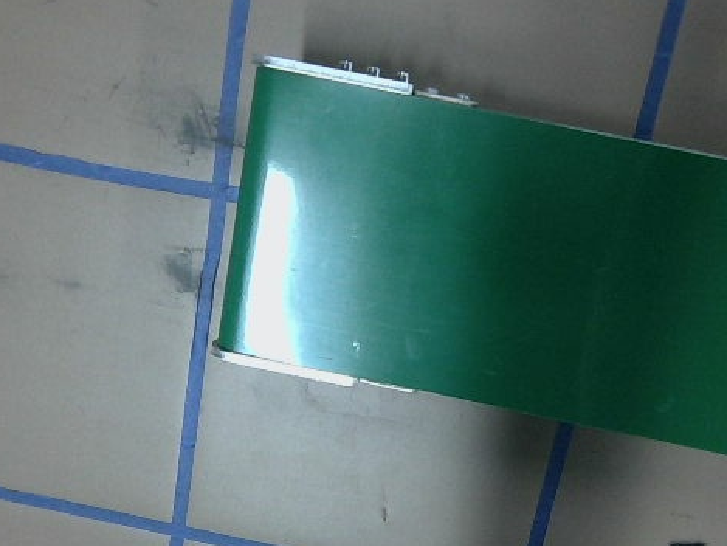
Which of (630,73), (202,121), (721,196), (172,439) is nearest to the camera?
(721,196)

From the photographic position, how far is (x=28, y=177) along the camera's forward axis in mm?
460

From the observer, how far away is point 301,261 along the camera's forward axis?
0.38m

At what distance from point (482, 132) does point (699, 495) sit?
0.28m

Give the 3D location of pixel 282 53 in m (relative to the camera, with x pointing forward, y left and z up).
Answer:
(0.428, 0.047, 0.129)

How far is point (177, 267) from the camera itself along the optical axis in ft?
1.51

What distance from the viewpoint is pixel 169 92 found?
1.445ft

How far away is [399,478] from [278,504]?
0.09 meters

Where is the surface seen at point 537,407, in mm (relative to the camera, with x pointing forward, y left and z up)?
(378, -93, -72)

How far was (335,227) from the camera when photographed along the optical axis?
37.2 centimetres

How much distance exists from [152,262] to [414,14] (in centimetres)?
22.1

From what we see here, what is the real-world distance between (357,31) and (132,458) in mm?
315

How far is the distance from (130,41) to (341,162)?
16.8 centimetres

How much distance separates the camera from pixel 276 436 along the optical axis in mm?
475

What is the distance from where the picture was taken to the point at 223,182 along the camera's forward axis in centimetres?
44.7

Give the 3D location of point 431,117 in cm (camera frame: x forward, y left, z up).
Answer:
(35.6, -3.4, 7.7)

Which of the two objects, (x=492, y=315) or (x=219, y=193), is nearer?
(x=492, y=315)

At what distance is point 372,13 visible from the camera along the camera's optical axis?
419mm

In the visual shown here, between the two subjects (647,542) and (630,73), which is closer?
(630,73)

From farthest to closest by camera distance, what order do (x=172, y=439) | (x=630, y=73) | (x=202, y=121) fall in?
(x=172, y=439)
(x=202, y=121)
(x=630, y=73)

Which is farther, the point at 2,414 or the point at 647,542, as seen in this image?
the point at 2,414

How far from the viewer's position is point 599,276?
36.1 centimetres

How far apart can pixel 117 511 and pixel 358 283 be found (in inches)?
10.39
